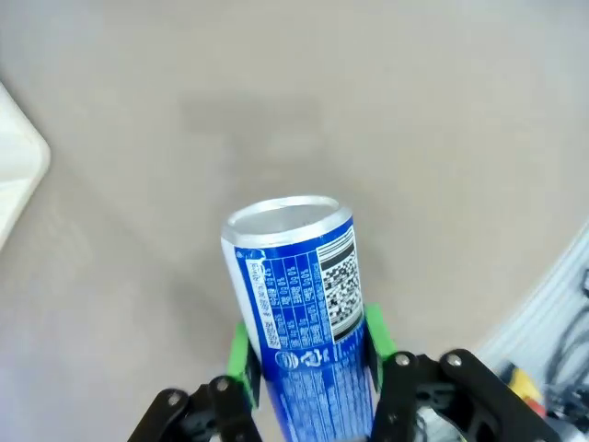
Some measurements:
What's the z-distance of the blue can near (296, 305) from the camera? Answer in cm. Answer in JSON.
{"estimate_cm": 10.7}
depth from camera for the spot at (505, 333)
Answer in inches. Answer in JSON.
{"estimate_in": 16.2}
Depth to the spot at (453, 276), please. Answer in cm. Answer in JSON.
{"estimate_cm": 24.1}
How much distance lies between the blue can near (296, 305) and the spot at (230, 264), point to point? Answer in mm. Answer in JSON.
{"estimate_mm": 27}
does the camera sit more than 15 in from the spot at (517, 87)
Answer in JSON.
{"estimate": false}
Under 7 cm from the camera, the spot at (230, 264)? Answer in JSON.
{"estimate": false}
